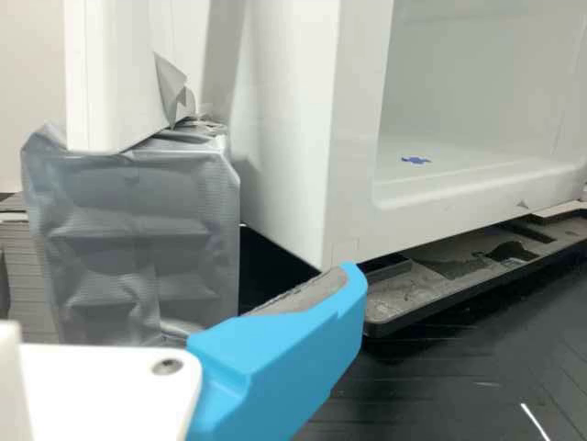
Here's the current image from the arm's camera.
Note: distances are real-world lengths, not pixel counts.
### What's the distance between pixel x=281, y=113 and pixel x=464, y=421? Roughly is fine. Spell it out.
nineteen centimetres

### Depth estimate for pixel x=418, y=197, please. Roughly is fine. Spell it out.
twenty-six centimetres

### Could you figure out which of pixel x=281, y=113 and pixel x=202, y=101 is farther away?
pixel x=202, y=101

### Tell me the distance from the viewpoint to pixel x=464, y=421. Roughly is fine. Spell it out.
twenty centimetres

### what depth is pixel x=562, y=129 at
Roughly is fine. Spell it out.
thirty-seven centimetres

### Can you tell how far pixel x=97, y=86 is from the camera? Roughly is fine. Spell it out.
sixteen centimetres

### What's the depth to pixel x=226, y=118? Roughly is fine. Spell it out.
twenty-nine centimetres

